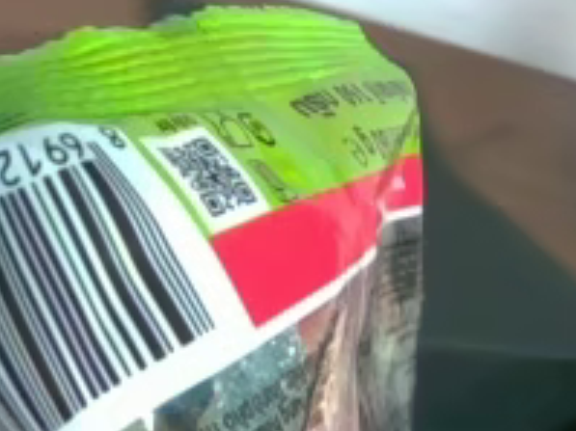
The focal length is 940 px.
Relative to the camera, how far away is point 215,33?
0.130 m

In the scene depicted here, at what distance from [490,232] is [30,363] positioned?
0.443 metres

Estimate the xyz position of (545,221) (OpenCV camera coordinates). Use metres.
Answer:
(0.168, 0.003, 0.632)

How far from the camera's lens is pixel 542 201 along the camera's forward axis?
64.4 centimetres

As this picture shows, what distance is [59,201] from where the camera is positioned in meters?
0.093

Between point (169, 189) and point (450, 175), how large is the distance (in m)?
0.489

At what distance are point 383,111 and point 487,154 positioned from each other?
1.660 feet

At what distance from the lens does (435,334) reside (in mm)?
363

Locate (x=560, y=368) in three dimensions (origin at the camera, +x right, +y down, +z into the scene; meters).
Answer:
(0.114, 0.064, 0.408)

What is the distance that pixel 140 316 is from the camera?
8.9cm

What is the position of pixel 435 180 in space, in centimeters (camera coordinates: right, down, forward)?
(8.4, -2.1, 55.2)

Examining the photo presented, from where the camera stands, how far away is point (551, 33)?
727mm

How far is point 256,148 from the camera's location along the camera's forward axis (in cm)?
11.3

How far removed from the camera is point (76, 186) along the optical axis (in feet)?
0.310

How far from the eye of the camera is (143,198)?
9.8cm
